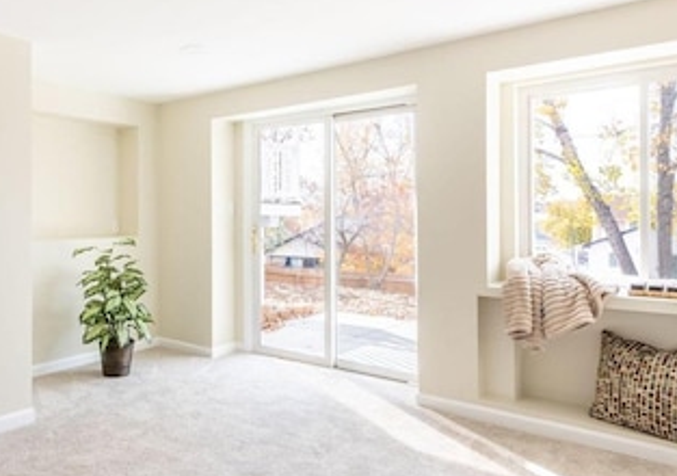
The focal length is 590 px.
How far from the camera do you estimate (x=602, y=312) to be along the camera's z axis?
3873mm

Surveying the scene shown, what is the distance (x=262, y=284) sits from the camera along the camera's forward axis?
544 centimetres

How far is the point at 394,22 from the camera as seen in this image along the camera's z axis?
11.7 feet

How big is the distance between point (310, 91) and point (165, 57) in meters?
1.19

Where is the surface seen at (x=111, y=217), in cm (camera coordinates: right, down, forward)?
(-220, -20, 539)

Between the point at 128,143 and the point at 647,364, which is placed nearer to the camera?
the point at 647,364

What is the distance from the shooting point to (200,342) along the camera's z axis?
527 cm

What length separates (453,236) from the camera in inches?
160

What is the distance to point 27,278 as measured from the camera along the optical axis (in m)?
3.35

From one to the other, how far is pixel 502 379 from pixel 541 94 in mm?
1810

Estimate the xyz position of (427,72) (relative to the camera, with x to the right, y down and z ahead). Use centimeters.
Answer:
(52, -108, 414)

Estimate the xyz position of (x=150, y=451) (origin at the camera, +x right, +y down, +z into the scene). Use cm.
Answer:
(-102, 115, 303)

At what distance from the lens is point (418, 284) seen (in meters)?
4.21

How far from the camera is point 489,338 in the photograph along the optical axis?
4116mm

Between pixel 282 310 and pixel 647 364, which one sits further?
pixel 282 310

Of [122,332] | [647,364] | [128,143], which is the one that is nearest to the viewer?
[647,364]

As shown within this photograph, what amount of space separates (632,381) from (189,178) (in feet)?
11.7

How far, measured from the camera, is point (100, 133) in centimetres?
521

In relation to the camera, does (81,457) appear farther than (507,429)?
No

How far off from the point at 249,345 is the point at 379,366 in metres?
1.28

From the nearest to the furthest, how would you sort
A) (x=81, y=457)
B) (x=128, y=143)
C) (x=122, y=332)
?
(x=81, y=457) → (x=122, y=332) → (x=128, y=143)

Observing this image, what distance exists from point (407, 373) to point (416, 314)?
1.57 feet

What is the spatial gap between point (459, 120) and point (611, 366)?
1662 millimetres
